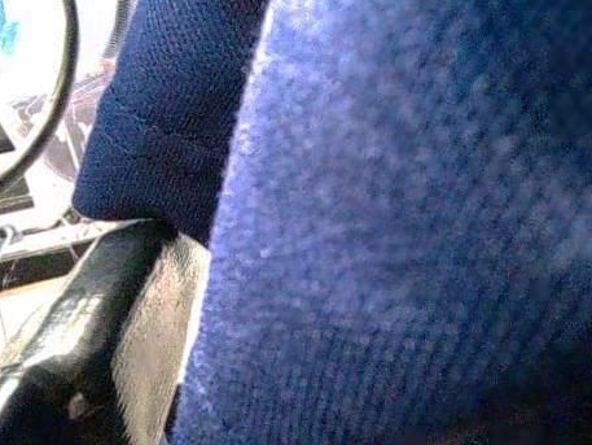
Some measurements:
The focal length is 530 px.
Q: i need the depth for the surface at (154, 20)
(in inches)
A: Approximately 2.7 in.
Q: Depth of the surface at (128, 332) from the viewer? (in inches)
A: Roughly 2.5 in from the viewpoint.
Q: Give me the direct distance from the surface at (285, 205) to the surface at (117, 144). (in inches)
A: Somewhere around 1.2 in.
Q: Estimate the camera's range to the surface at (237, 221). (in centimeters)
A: It's roughly 5.8 cm from the lens.
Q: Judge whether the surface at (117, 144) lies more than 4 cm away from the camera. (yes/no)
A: yes
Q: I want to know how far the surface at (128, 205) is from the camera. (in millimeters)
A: Its depth is about 76 mm.
